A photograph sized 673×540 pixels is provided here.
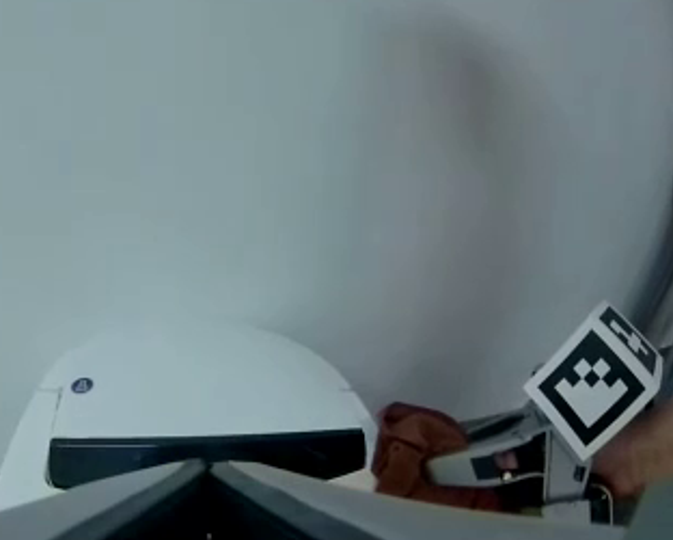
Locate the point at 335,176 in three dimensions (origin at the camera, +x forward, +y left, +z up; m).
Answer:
(0.415, -0.002, 0.116)

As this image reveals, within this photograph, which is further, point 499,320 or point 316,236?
point 499,320

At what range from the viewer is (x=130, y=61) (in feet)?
0.847

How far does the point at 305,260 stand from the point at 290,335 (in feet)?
0.399

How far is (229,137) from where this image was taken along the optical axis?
13.29 inches

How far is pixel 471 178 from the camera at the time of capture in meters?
0.519

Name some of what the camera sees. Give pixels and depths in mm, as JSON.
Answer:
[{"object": "white wall", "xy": [167, 87], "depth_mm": 286}, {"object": "cloth", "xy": [413, 450], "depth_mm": 281}]

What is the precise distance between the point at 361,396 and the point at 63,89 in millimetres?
670

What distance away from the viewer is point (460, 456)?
25.1 centimetres

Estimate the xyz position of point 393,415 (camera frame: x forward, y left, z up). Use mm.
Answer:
(314, -62, -139)

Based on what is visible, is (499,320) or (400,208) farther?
(499,320)

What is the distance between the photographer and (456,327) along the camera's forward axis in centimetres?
66.3

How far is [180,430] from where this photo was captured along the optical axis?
0.743 ft

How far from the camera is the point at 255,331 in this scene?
0.432 meters

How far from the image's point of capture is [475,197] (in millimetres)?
540

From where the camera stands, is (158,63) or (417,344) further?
(417,344)

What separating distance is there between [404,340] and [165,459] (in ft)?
1.562

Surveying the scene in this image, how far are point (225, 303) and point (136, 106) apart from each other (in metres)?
0.264
